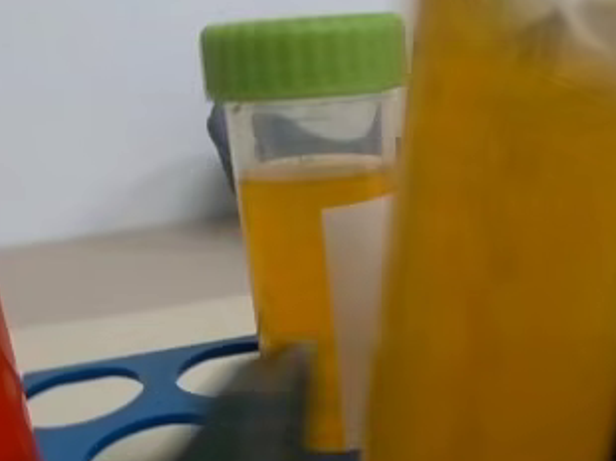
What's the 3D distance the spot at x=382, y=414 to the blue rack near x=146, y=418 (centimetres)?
Somewhere around 9.4cm.
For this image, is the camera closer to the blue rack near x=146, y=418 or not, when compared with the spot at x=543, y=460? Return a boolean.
False
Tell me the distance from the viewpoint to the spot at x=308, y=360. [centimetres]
10.1cm, roughly.
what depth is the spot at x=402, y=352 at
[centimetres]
Roughly 8.6cm from the viewpoint.
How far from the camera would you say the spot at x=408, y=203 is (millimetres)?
I'd say 83mm.
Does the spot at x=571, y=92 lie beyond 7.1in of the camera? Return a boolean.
False
